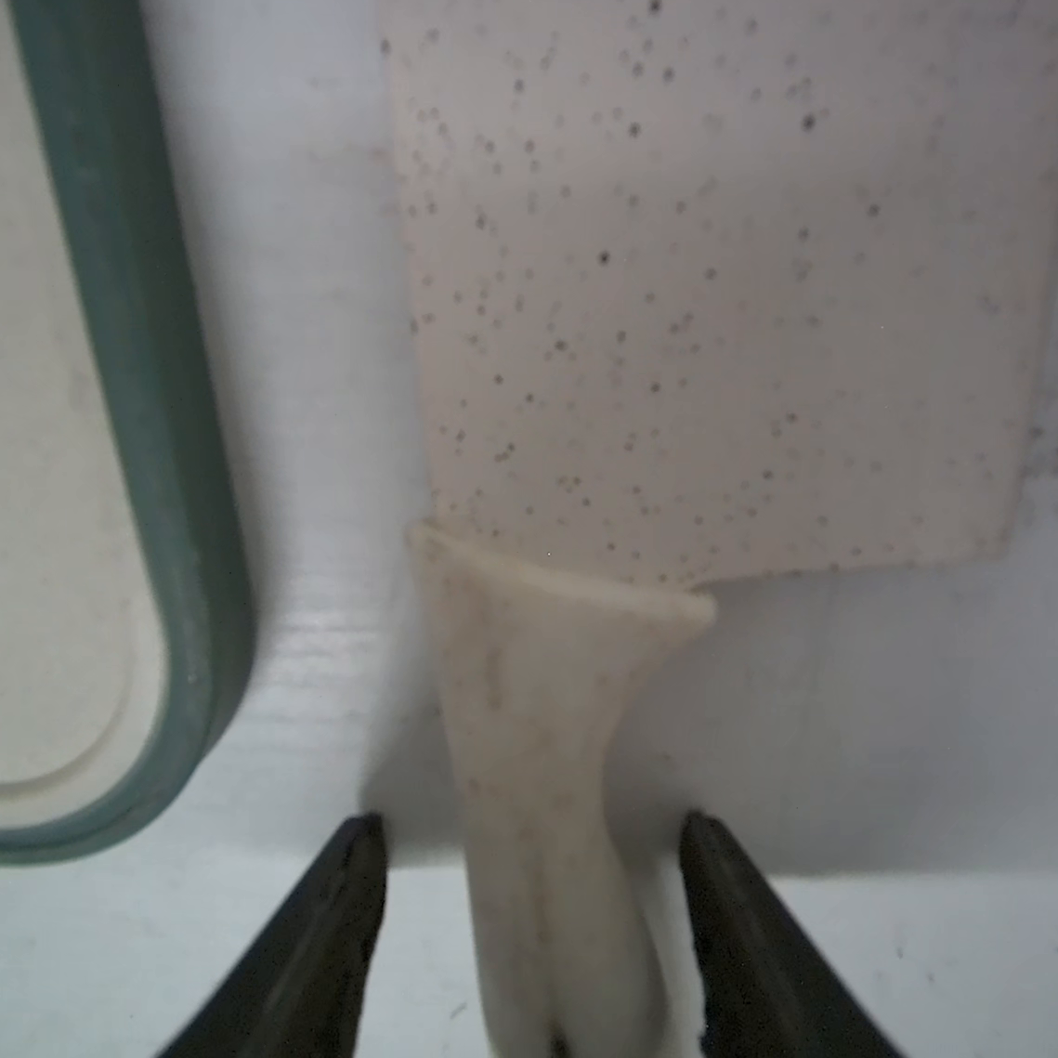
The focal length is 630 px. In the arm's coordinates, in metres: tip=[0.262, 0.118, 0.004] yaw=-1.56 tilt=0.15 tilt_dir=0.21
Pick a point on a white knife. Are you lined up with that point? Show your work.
White knife: pixel (536, 780)
Spot straight below the gripper: (514, 855)
Offset right in the image: about 0.002 m
Offset up in the image: about 0.023 m
Image right, in the arm's axes = (cos(yaw), sin(yaw)) = (cos(-1.56), sin(-1.56)) = (0.011, -1.000)
Image up, in the arm's axes = (-sin(yaw), cos(yaw)) = (1.000, 0.011)
Move = offset right * image right + offset up * image up = 0.002 * (0.011, -1.000) + 0.023 * (1.000, 0.011) = (0.023, -0.002) m
Goal = tip + move = (0.262, 0.118) + (0.023, -0.002) = (0.285, 0.116) m
Distance to move = sqrt(0.023^2 + (-0.002)^2) = 0.023 m
Lined up (within 0.02 m)? 0.023 >= 0.02, so no
